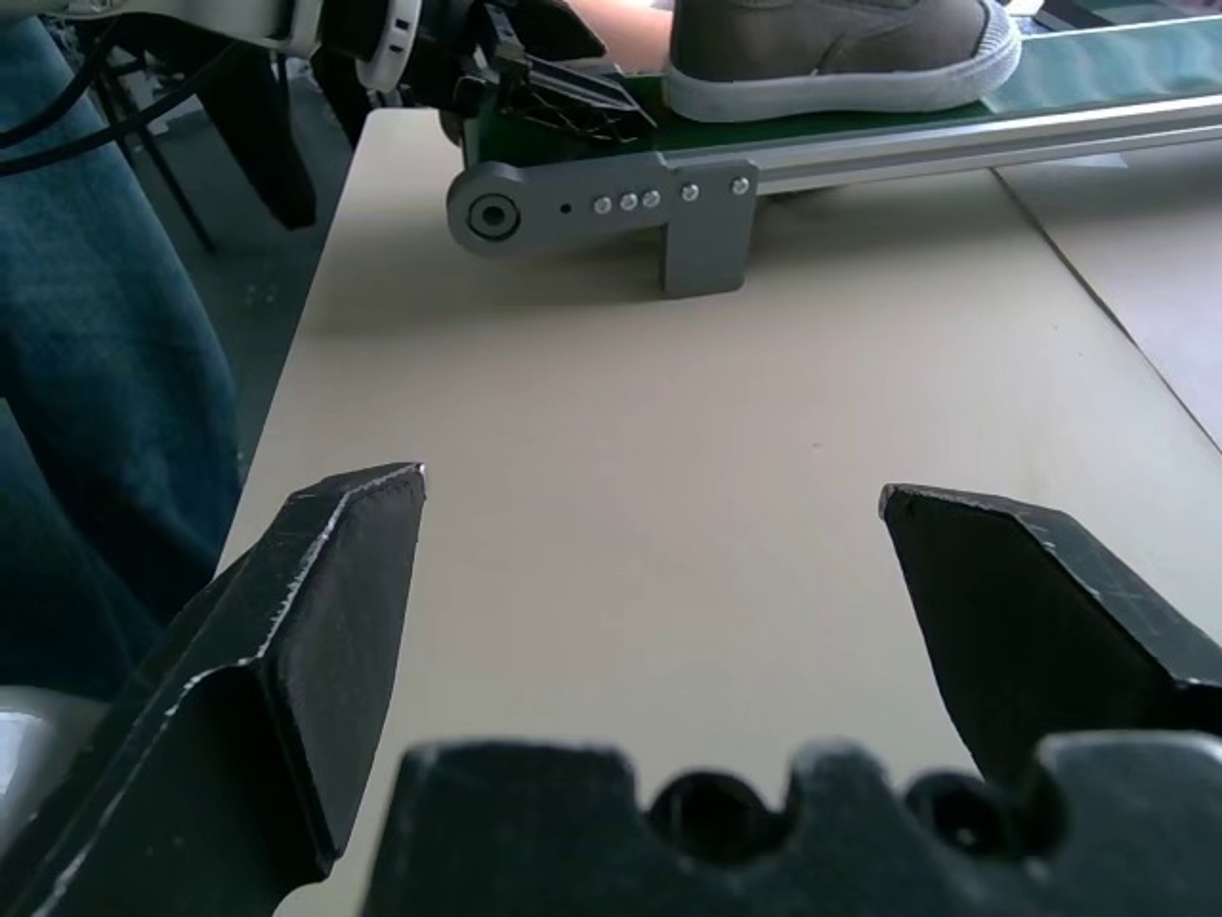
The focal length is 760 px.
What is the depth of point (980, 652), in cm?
8.1
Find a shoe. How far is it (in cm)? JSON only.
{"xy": [749, 58], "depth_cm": 32.2}
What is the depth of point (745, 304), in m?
0.363
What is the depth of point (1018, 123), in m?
0.301
